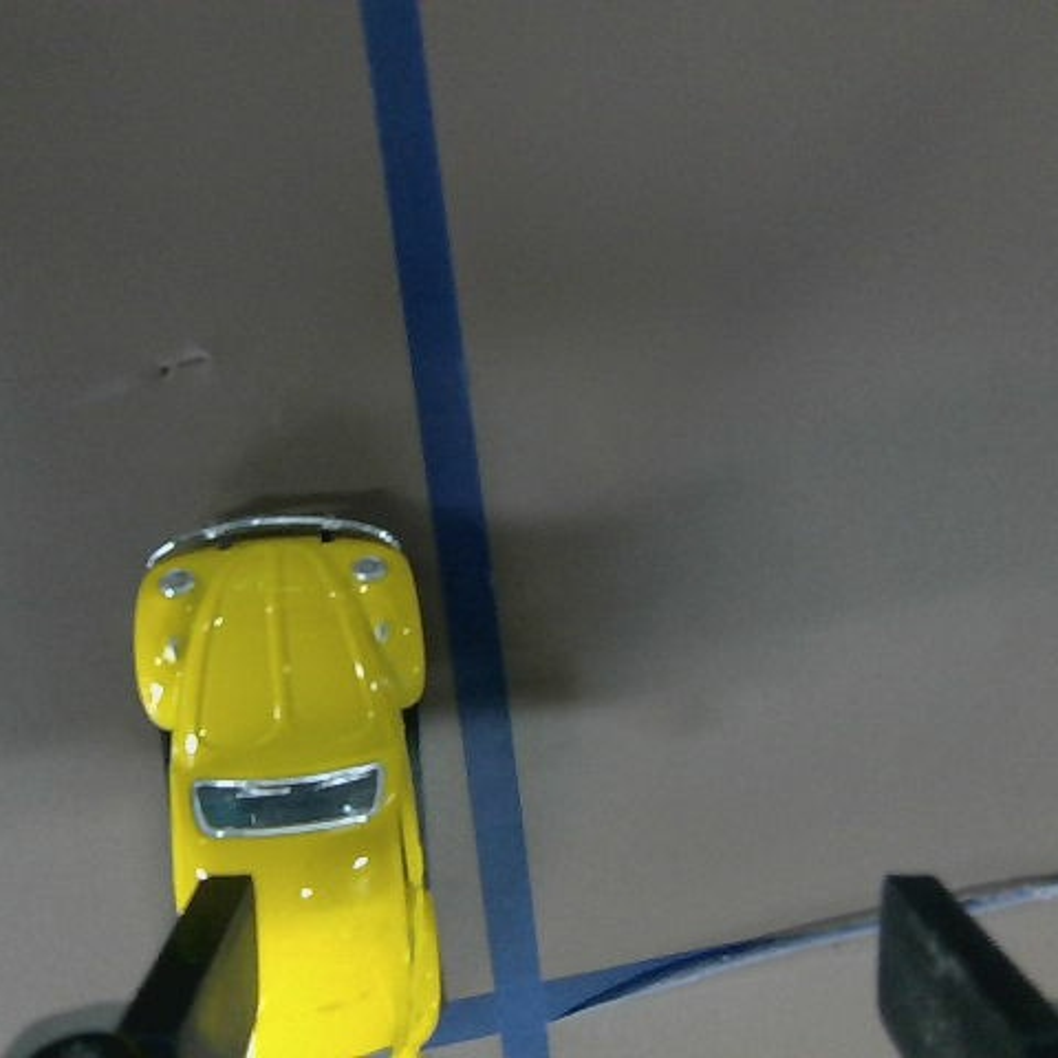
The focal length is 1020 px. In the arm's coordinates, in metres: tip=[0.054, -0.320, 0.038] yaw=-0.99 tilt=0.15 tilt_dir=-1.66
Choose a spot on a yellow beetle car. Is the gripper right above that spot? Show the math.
Yellow beetle car: pixel (278, 627)
Where the gripper would land: (518, 778)
Error right in the image ≈ -0.044 m
Error up in the image ≈ 0.041 m
Image right, in the arm's axes = (cos(yaw), sin(yaw)) = (cos(-0.99), sin(-0.99)) = (0.549, -0.836)
Image up, in the arm's axes = (-sin(yaw), cos(yaw)) = (0.836, 0.549)
Move = error right × image right + error up × image up = -0.044 × (0.549, -0.836) + 0.041 × (0.836, 0.549) = (0.010, 0.059) m
New position = tip + move = (0.054, -0.320) + (0.010, 0.059) = (0.064, -0.261) m
Distance to move = √(0.010² + 0.059²) = 0.060 m
Lined up (within 0.02 m)? 0.060 ≥ 0.02, so no
